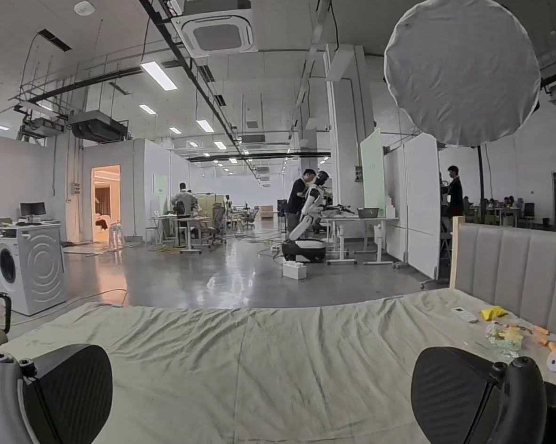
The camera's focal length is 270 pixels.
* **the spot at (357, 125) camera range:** 597.0 cm.
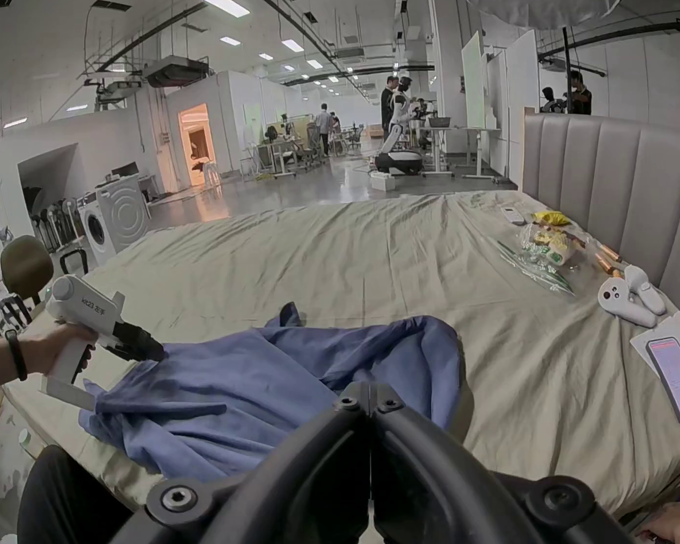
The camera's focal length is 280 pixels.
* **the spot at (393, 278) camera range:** 56.1 cm.
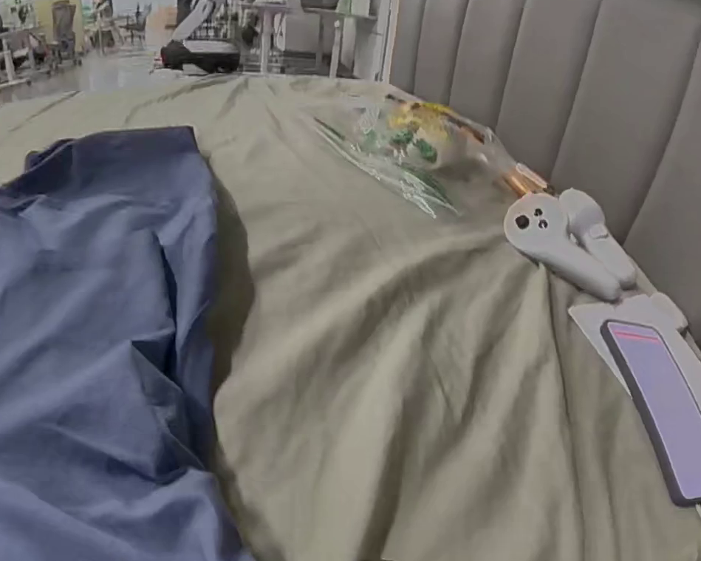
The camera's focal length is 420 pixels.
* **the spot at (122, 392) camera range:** 16.2 cm.
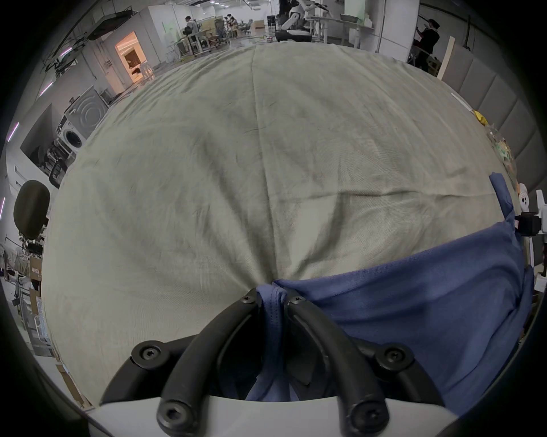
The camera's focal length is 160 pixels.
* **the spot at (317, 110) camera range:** 14.4 cm.
